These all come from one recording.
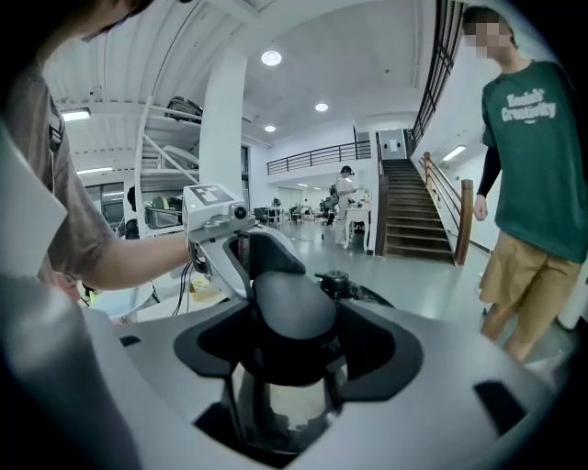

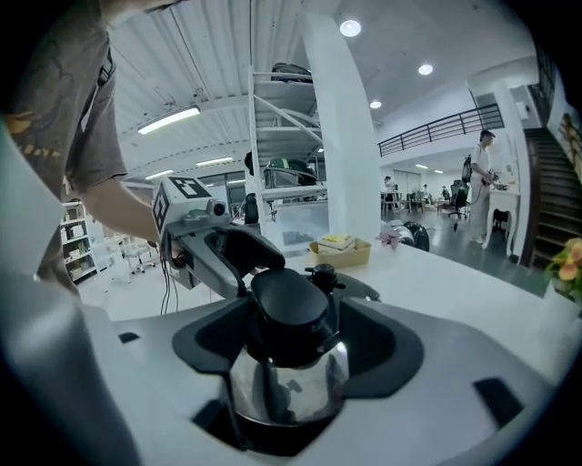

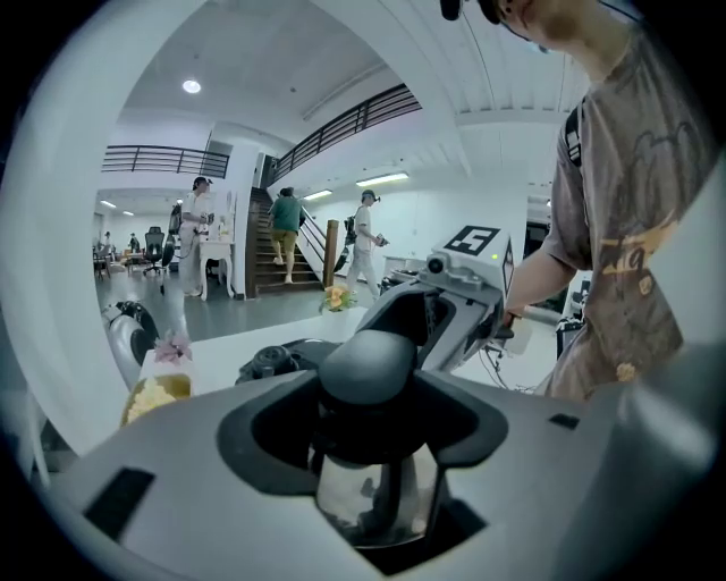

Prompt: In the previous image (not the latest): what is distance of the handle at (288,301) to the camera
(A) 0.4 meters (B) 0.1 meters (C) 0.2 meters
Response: (B) 0.1 meters

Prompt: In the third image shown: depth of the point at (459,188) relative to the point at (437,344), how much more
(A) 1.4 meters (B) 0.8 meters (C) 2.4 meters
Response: (C) 2.4 meters

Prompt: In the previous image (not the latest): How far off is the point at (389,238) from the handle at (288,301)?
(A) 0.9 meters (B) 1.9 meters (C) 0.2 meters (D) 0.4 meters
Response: (D) 0.4 meters

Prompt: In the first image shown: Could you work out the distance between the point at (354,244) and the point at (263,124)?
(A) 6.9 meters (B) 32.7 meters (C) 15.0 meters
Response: (A) 6.9 meters

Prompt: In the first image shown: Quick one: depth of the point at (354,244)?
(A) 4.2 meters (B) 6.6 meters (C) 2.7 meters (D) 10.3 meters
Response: (C) 2.7 meters

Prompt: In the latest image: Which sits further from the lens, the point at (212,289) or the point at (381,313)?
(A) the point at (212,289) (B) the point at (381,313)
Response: (A) the point at (212,289)

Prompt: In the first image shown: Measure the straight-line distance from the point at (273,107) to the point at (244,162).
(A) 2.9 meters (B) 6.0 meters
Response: (A) 2.9 meters

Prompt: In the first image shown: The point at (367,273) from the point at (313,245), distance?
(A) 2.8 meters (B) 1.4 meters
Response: (B) 1.4 meters

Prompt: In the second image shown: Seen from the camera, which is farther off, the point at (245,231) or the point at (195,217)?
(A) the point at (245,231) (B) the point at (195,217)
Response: (A) the point at (245,231)

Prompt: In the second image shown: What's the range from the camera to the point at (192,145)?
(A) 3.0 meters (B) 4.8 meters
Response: (A) 3.0 meters

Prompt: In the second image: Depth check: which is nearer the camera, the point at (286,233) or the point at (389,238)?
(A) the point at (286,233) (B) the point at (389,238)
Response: (B) the point at (389,238)

